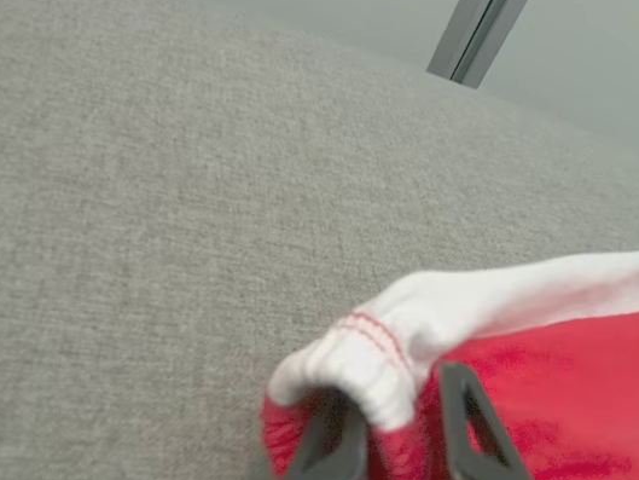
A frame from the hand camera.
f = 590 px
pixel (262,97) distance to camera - 21.6 cm
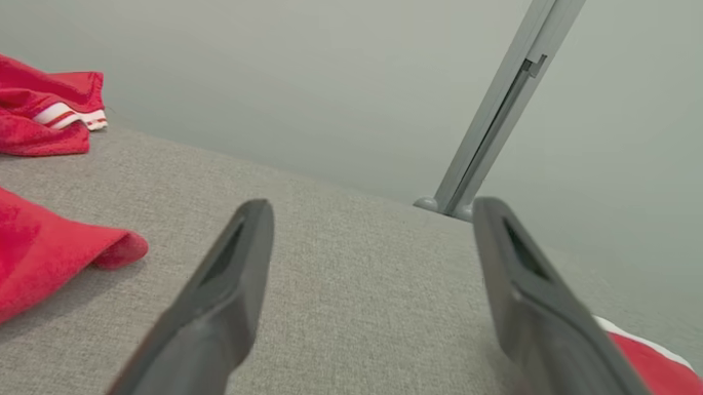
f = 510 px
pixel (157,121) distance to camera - 68.2 cm
